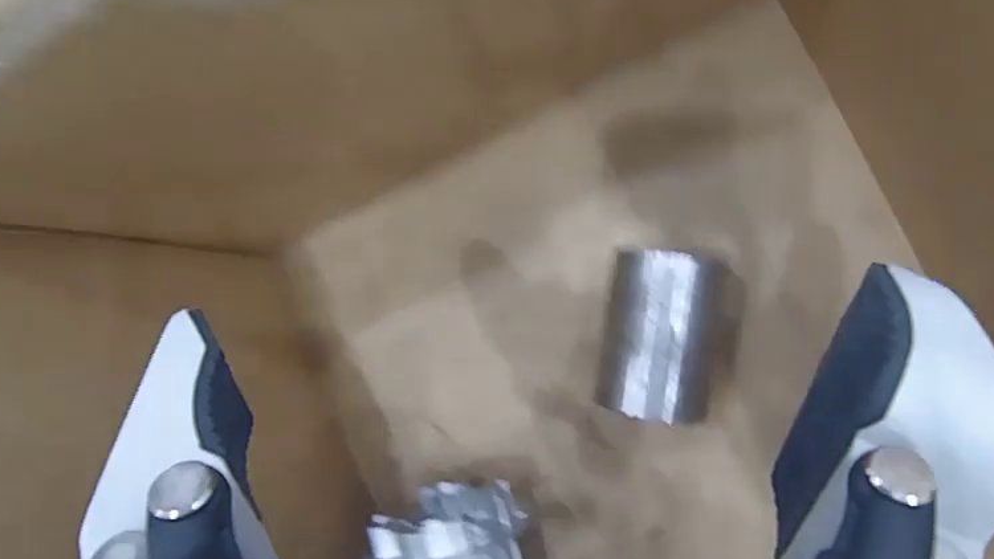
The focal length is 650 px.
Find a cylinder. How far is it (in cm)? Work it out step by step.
Position in the image: (664, 326)
Opposite edges: (652, 421), (677, 250)
Apparent size = sqrt((677 - 652)^2 + (421 - 250)^2) = 173 px
True size ≈ 5.3 cm
Distance = focal length * true size / apparent size = 650 * 5.3 / 173 = 19.9 cm
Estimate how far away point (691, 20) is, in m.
0.230
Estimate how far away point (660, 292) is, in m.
0.198
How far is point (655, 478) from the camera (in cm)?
24.2
